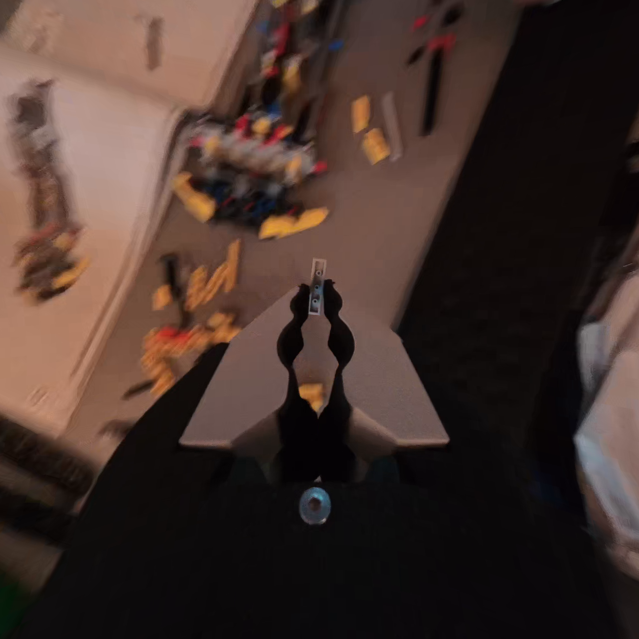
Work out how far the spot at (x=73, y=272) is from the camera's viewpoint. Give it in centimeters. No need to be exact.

22 centimeters

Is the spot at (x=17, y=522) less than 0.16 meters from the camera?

no

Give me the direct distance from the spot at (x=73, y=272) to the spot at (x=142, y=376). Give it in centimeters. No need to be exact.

10 centimeters

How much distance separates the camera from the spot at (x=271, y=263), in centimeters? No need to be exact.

22 centimeters

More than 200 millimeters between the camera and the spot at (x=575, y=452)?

yes

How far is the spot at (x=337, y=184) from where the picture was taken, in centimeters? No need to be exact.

22 centimeters

